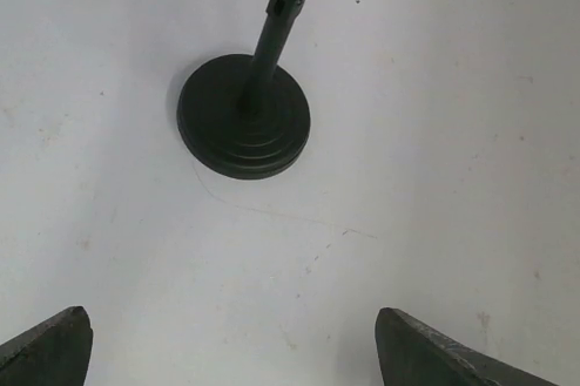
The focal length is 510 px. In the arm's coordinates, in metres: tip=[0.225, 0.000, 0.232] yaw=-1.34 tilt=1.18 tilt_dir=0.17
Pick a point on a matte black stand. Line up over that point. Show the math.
Matte black stand: pixel (244, 122)
Going straight down, the gripper lands at: (180, 373)
Offset right in the picture ≈ 0.044 m
Offset up in the picture ≈ 0.198 m
Picture right, in the arm's axes = (cos(yaw), sin(yaw)) = (cos(-1.34), sin(-1.34)) = (0.229, -0.973)
Picture up, in the arm's axes = (-sin(yaw), cos(yaw)) = (0.973, 0.229)
Move = offset right · picture right + offset up · picture up = 0.044 · (0.229, -0.973) + 0.198 · (0.973, 0.229) = (0.203, 0.003) m
New position = tip + move = (0.225, 0.000) + (0.203, 0.003) = (0.428, 0.003) m
Distance to move = √(0.203² + 0.003²) = 0.203 m
Already lined up (within 0.02 m)? 0.203 ≥ 0.02, so no
